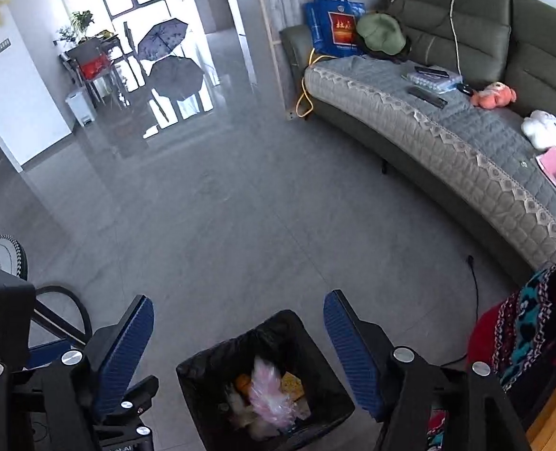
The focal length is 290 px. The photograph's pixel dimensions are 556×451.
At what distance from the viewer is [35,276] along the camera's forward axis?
3.908 ft

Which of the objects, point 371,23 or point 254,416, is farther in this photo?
point 371,23

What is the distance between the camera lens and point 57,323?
2.489 feet

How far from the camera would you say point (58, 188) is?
1.743 m

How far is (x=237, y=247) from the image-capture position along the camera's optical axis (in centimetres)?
117.3

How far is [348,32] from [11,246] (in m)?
1.866

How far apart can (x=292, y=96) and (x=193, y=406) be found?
1.606 meters

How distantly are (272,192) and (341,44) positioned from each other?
0.879 metres

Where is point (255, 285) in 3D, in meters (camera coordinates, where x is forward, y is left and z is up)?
(1.051, 0.081, -0.219)

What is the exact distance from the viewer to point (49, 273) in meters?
1.194

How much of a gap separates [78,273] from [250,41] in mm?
1647

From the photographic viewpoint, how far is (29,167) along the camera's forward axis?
2196 millimetres

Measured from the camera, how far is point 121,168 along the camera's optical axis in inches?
68.73

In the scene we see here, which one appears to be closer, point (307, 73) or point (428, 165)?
point (428, 165)

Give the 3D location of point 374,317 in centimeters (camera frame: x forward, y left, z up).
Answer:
(90.5, -32.9, -30.4)

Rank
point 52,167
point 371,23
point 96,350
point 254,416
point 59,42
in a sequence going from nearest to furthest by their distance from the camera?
point 96,350 < point 254,416 < point 371,23 < point 52,167 < point 59,42

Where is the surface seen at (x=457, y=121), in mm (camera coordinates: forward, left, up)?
(837, -640, 354)

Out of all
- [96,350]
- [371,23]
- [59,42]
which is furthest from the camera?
[59,42]

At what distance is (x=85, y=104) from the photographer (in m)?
2.343

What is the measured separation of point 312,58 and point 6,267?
1689mm

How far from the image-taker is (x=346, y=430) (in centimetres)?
67.1

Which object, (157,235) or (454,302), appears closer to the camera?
(454,302)

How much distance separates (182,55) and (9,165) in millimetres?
2889
